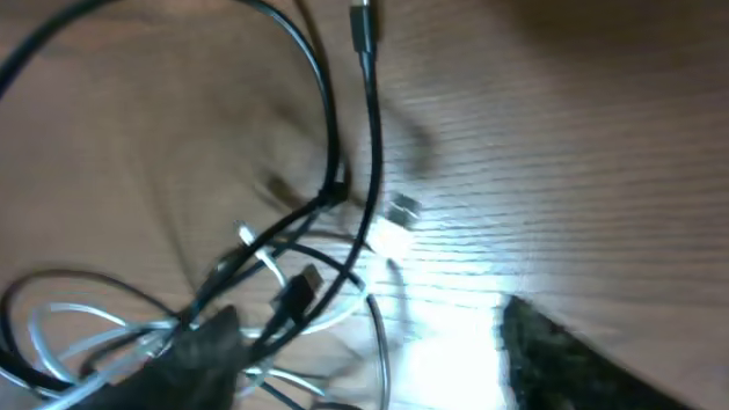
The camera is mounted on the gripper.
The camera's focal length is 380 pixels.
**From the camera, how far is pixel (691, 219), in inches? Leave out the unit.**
6.2

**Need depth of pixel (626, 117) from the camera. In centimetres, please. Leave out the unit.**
15.2

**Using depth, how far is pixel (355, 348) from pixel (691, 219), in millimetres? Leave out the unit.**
181

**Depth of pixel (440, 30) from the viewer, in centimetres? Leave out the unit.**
15.9

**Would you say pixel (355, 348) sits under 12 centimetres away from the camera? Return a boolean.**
false

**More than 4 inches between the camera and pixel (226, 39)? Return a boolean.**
true

